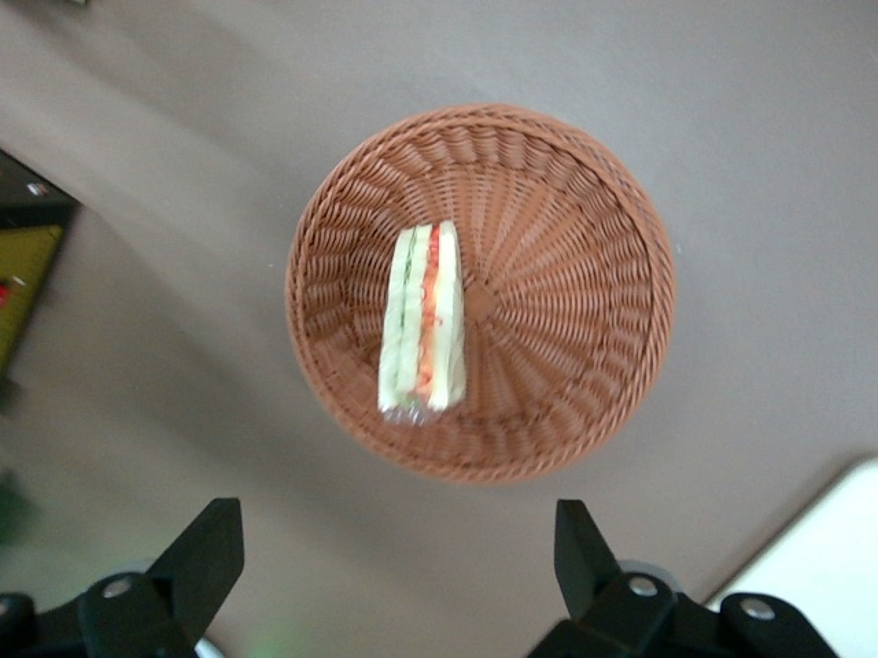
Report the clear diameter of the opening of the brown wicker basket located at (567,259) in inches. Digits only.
10.8

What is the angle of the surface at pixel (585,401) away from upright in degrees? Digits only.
35

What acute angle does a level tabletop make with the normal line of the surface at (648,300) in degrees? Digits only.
25

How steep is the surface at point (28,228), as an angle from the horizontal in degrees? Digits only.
87

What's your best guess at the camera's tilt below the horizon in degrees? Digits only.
73

